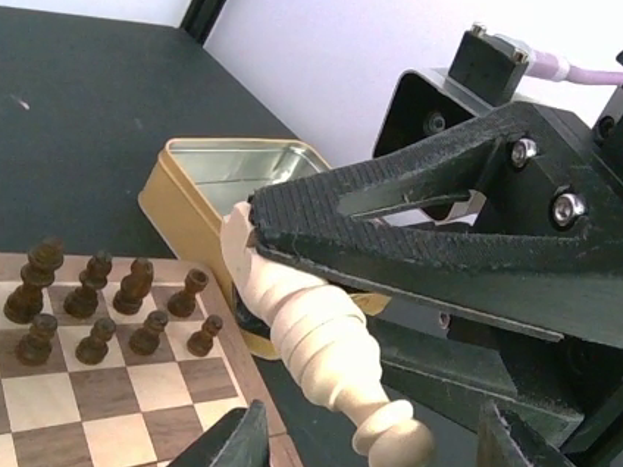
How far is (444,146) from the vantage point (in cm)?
13.1

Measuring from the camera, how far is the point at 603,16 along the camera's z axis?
22.38 inches

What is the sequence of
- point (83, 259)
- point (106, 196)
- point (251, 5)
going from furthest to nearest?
point (251, 5), point (106, 196), point (83, 259)

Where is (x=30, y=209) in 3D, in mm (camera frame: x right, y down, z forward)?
(-192, -16, 415)

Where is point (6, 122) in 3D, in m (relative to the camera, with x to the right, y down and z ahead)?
(-0.233, -0.085, 0.469)

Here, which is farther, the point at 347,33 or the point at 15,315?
the point at 347,33

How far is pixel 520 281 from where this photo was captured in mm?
102

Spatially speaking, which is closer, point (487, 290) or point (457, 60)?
point (487, 290)

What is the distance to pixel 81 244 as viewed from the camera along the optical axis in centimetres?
41.6

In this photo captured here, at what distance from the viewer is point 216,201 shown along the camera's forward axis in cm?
53.6

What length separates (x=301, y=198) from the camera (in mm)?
116

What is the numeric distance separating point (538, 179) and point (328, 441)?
0.32 metres

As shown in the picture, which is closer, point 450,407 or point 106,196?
point 450,407

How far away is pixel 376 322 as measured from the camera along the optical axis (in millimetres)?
126

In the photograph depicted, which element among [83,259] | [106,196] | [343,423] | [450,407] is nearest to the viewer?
[450,407]

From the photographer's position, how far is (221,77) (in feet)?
2.44

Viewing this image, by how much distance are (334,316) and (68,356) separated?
0.843 ft

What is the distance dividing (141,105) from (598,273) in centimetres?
55.8

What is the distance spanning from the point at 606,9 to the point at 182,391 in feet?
1.79

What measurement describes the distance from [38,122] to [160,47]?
0.864 ft

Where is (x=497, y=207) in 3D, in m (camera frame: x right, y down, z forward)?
(0.046, -0.006, 0.140)

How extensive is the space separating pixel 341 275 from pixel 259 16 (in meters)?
0.74

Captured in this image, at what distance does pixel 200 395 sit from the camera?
0.34 meters
